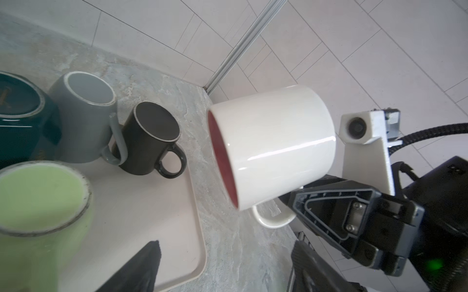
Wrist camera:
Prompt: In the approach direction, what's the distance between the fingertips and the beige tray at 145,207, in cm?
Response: 15.0 centimetres

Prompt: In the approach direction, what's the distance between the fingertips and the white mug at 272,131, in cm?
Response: 4.8 centimetres

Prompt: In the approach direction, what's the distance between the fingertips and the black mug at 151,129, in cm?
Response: 17.7 centimetres

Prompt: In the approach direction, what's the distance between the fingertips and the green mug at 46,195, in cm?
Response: 3.8 centimetres

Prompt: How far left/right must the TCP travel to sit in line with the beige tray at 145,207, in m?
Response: left 0.133 metres

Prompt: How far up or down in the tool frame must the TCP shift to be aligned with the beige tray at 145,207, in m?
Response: down 0.109 metres

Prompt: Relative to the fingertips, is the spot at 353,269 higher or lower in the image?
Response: lower

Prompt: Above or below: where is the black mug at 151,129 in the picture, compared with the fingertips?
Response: above

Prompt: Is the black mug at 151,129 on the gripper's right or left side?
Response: left

